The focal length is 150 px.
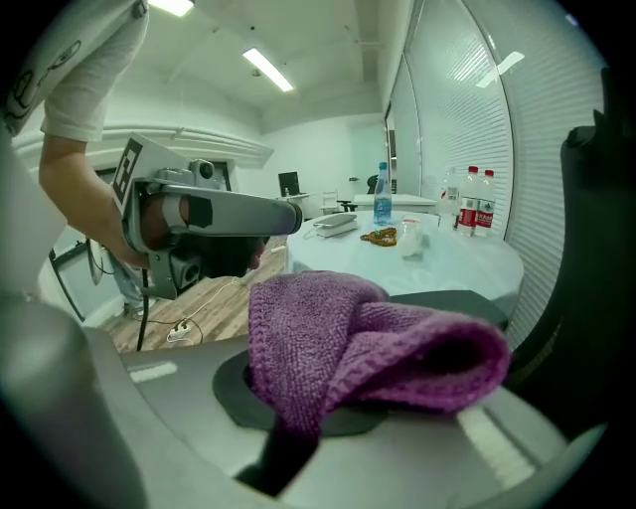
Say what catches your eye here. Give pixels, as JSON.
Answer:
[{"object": "purple cloth", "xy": [368, 342]}]

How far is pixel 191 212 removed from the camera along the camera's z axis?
75 millimetres

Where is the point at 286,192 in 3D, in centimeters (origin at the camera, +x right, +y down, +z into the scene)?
(-62.3, -121.9, 295.4)

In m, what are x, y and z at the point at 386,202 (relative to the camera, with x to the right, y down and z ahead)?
(0.262, -0.183, 0.518)

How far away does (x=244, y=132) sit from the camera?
2.797m

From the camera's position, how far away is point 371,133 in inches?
106.76

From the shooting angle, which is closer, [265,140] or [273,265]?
[273,265]

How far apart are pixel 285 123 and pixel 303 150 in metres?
0.904

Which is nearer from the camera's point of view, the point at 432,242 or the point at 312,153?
the point at 432,242

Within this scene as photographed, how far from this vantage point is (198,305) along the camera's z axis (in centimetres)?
124.9

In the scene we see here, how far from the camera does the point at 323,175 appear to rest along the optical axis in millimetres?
3399

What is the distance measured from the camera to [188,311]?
1160 millimetres

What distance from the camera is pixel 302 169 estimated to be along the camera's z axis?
3468mm

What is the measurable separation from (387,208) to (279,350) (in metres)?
0.584

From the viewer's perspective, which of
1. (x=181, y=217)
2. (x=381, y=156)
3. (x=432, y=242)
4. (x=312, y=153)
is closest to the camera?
(x=181, y=217)

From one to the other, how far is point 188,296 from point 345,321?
81.26 inches

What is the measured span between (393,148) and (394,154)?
0.133 meters

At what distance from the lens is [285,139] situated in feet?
10.670
